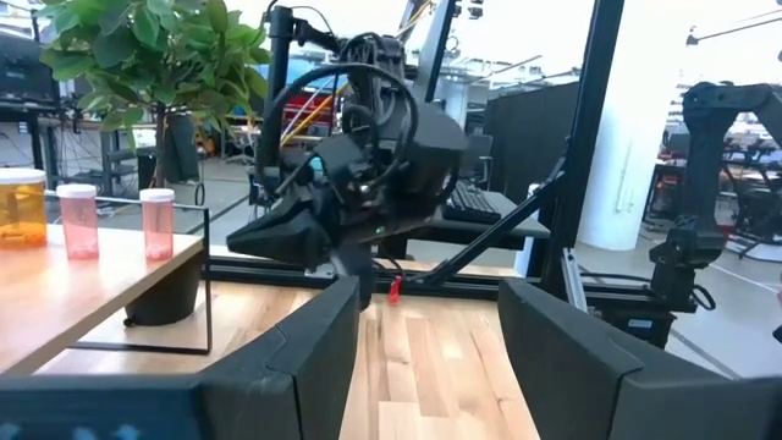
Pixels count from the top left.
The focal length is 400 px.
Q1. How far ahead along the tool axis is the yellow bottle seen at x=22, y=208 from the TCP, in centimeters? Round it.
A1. 24 cm

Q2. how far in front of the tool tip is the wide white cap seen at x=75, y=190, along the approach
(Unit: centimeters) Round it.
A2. 22 cm

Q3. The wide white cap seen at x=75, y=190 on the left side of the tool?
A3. Yes

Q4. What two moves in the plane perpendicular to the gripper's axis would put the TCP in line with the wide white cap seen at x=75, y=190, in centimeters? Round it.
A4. Left by 28 cm, then down by 3 cm

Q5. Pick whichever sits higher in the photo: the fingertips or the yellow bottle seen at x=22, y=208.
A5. The yellow bottle seen at x=22, y=208

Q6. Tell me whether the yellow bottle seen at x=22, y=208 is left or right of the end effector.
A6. Left

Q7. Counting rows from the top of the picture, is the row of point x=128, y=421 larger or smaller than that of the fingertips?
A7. Larger

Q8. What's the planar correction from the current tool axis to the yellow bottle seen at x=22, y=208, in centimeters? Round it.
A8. Left by 34 cm, then down by 5 cm

